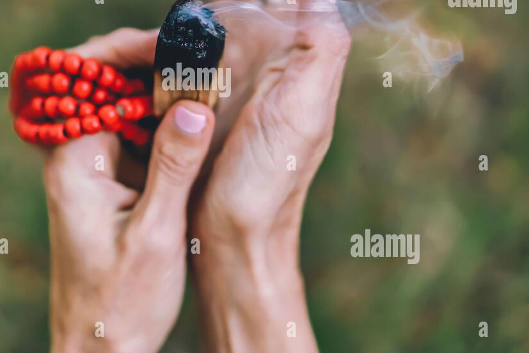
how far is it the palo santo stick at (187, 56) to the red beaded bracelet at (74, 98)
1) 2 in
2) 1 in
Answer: 1
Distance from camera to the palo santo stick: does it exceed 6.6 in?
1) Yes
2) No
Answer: 1
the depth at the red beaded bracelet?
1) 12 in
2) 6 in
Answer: 1
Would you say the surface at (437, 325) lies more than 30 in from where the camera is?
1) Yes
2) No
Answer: 2
